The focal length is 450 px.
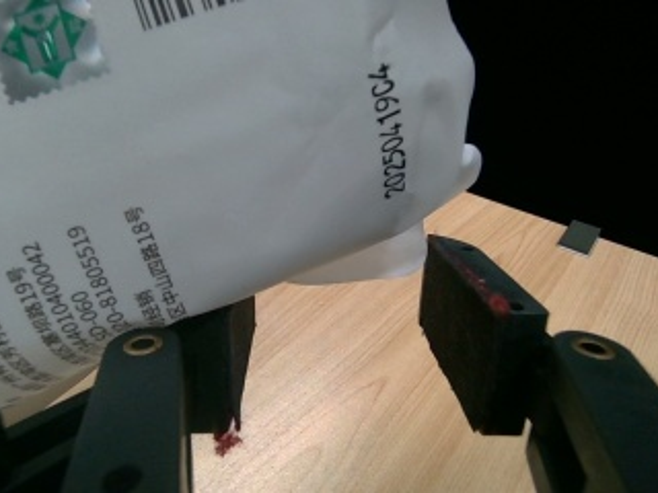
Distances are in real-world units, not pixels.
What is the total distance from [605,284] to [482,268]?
0.268 m

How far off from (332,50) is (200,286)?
0.035 meters

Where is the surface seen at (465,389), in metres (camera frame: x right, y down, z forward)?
(0.024, 0.026, 0.082)

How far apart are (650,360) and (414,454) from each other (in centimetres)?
15.3

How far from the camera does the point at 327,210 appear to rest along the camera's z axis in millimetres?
61

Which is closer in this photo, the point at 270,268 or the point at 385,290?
the point at 270,268

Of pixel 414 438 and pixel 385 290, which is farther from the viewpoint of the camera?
pixel 385 290

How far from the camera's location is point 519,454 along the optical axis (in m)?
0.192

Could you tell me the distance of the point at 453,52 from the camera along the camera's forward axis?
2.45 inches

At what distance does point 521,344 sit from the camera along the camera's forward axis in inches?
2.80

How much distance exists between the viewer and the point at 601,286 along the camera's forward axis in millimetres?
303

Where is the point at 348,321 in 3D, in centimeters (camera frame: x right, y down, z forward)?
(1.0, 4.2, 25.0)

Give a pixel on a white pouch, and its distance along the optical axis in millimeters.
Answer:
(169,155), 53 millimeters

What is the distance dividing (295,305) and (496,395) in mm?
190

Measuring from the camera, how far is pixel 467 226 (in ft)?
1.156

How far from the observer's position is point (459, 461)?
0.186 meters

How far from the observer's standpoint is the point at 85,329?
0.190ft

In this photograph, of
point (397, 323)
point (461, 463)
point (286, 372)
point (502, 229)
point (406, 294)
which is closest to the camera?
point (461, 463)
